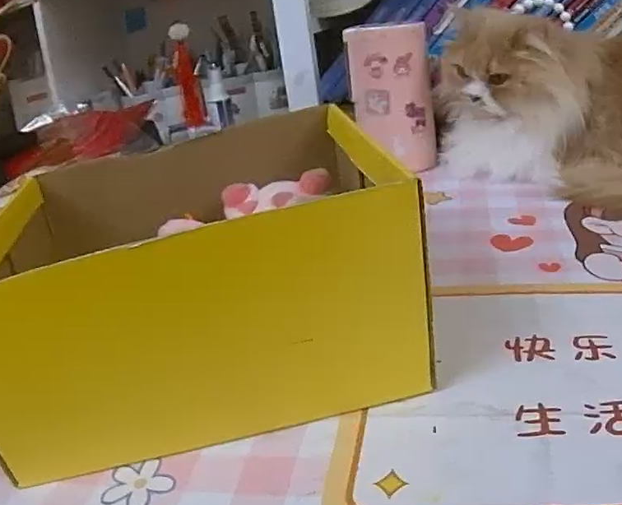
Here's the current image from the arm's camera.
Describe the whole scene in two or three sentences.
An open yellow box with pink and white plush-looking items inside sits on a table covered with a pink checked, cartoon-patterned cloth. A fluffy tan and white cat rests behind it, next to a pink cylindrical container with cartoon stickers or prints. Books, pens and other desk items fill the background.
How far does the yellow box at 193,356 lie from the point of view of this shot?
28.0 cm
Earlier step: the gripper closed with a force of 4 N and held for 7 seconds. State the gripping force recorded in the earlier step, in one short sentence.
The gripping force was 4 N.
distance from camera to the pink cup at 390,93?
62.0 cm
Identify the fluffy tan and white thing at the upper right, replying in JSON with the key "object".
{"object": "cat"}
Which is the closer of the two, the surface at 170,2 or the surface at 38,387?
The surface at 38,387
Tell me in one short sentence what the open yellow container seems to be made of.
It seems to be made of cardboard.
